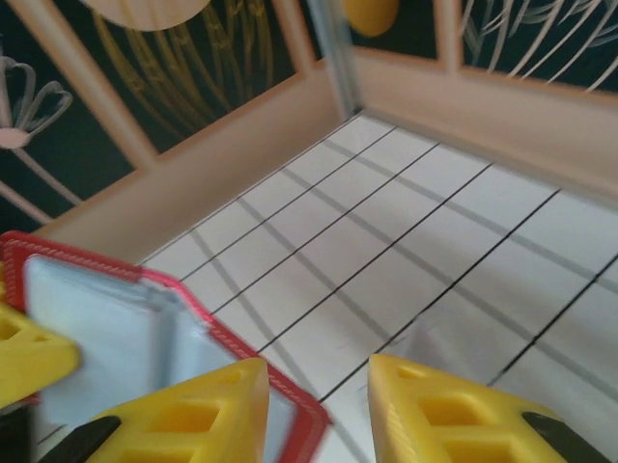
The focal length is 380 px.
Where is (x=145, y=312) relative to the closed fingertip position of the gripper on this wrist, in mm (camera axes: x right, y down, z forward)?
(-67, -4, 58)

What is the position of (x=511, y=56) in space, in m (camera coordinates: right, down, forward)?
(0.257, -0.227, 0.479)

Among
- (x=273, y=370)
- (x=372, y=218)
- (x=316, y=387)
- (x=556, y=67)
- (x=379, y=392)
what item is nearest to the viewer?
(x=379, y=392)

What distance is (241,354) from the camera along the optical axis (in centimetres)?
14.0

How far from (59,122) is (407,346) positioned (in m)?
0.58

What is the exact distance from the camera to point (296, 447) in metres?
0.14

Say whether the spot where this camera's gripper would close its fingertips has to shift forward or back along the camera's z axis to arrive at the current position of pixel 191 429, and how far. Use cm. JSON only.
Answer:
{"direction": "back", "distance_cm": 2.0}

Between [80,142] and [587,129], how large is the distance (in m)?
0.71

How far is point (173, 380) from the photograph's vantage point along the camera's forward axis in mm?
163

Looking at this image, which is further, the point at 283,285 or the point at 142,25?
the point at 142,25

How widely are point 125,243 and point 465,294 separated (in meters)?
0.59

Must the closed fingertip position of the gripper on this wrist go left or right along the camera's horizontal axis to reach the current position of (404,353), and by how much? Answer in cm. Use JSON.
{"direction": "right", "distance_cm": 9.9}

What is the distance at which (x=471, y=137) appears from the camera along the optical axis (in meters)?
0.61

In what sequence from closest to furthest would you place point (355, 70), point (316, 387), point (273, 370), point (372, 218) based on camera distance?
point (273, 370), point (316, 387), point (372, 218), point (355, 70)

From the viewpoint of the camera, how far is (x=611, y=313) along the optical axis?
0.37 metres

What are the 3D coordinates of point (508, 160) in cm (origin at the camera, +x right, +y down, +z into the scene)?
(29.3, -11.0, 55.5)

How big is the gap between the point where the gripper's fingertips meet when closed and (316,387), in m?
0.34

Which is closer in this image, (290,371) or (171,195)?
(290,371)

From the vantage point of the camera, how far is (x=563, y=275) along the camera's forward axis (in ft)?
1.33

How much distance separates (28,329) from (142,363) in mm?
53

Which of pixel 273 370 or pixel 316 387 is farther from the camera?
pixel 316 387

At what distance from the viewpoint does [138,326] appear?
0.508ft

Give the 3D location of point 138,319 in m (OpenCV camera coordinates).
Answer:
(-0.069, 0.034, 0.153)

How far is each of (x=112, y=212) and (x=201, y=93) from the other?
26.0 centimetres

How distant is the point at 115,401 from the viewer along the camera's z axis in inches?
7.11

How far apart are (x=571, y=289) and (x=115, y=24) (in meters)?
0.68

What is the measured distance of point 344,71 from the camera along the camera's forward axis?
0.77 metres
